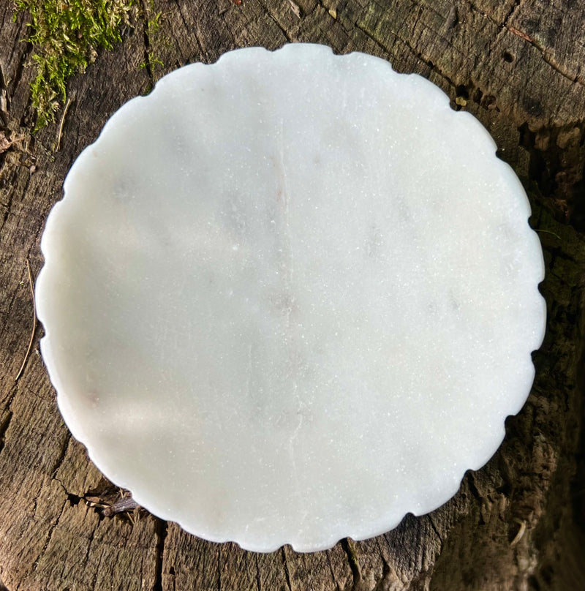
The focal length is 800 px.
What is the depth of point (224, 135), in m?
0.190
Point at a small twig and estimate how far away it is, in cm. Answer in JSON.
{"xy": [33, 322], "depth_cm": 20.2}
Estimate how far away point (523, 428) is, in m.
0.205
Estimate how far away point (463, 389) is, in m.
0.190
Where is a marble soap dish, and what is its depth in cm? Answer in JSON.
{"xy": [292, 296], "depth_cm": 19.1}
